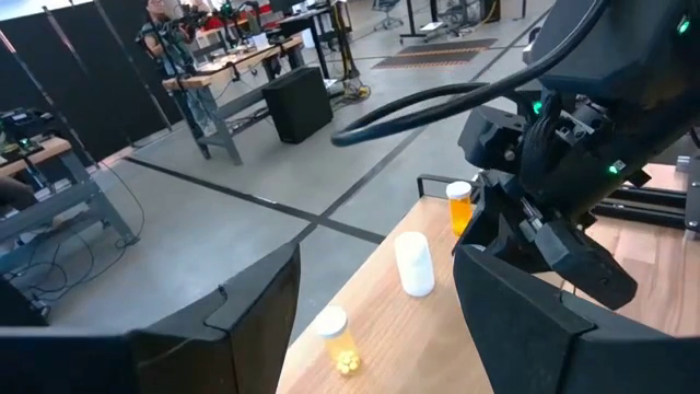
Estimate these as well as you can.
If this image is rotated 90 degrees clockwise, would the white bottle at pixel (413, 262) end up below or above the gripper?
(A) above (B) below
B
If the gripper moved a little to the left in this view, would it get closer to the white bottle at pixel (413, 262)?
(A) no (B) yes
A
